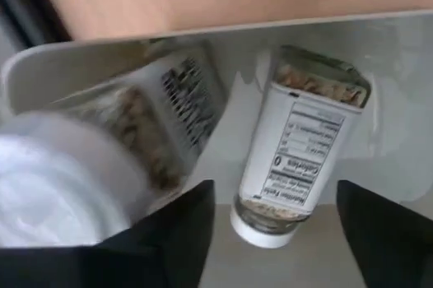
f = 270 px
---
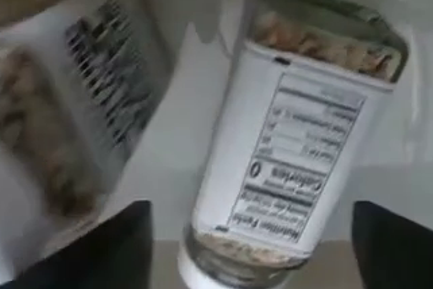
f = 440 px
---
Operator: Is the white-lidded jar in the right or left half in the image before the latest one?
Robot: right
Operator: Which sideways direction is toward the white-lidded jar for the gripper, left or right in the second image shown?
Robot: right
